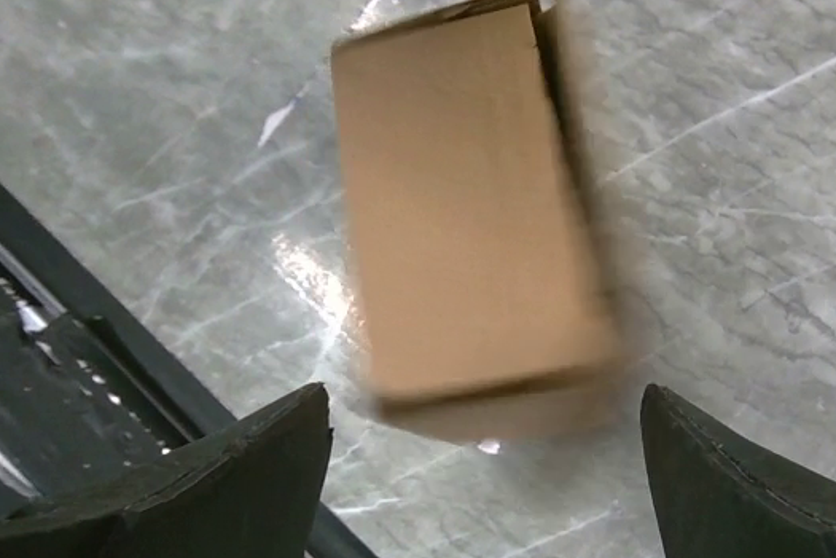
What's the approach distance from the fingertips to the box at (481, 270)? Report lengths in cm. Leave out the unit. 2.6
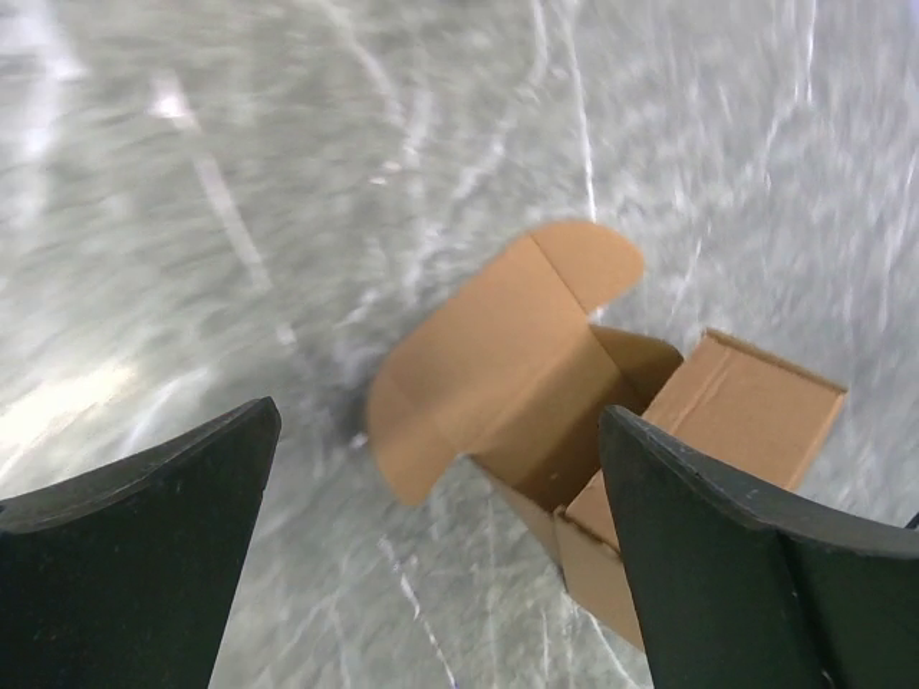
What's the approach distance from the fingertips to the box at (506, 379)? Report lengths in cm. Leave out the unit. 8.8
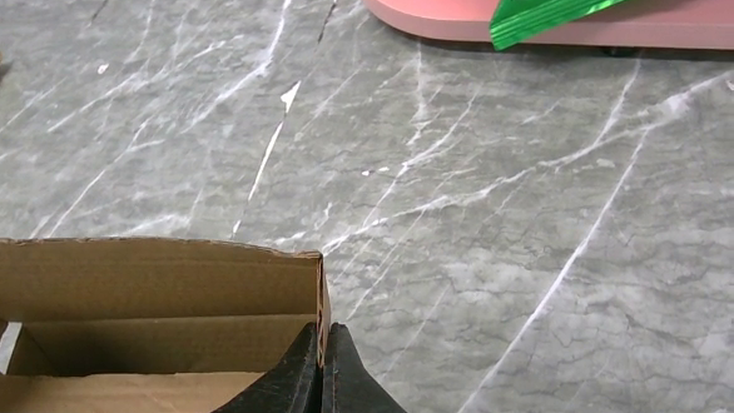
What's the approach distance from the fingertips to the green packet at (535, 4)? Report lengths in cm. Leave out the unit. 19.8
